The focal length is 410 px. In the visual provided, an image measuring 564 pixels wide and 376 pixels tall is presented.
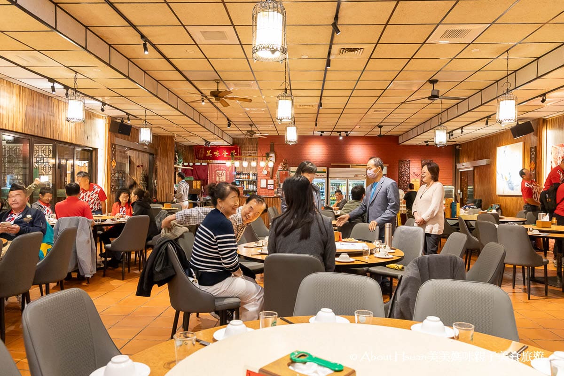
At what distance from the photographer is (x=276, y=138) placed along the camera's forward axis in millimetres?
15211

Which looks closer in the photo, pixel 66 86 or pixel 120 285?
pixel 120 285

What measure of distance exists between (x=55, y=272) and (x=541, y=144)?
10613 mm

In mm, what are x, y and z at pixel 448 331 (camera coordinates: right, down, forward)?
(660, 567, 1606)

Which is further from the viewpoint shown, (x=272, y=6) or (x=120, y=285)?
(x=120, y=285)

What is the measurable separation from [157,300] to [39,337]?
3834 mm

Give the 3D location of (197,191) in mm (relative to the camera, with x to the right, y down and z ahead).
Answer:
(-3188, 132, 15242)

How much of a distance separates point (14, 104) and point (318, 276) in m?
7.58

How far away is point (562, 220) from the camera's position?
677cm

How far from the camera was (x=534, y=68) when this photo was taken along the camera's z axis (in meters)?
6.49

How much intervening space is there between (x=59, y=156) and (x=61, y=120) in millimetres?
794

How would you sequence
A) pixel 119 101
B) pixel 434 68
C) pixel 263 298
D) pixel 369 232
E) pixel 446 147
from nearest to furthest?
pixel 263 298, pixel 369 232, pixel 434 68, pixel 119 101, pixel 446 147

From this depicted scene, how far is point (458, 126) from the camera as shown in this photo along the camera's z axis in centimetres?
1103

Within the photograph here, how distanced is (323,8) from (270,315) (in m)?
4.04

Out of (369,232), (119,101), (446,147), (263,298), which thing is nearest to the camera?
(263,298)

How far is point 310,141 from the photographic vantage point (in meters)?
15.1

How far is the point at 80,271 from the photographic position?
550 cm

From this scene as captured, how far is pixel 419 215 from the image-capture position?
491 cm

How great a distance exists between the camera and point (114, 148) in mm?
11039

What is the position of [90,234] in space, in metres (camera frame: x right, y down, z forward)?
(-2.55, 0.63, 5.42)

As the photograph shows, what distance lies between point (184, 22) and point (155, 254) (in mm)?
3381

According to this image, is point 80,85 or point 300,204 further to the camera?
point 80,85

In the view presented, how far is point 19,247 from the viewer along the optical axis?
11.3 feet
